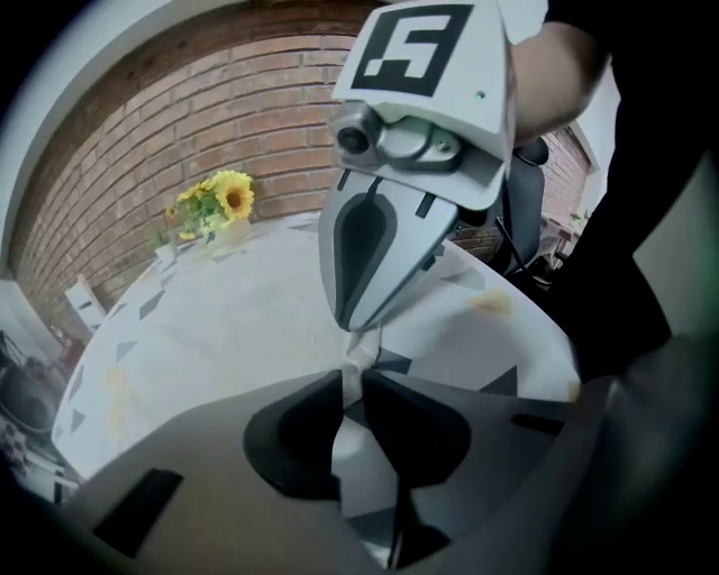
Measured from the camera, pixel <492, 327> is 13.7 cm away.
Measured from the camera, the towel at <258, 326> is 15.6 cm away.
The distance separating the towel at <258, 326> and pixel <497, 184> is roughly 21.7 cm.
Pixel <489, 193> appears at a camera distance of 7.0 cm.
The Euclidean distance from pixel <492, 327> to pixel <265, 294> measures 25.4 cm.
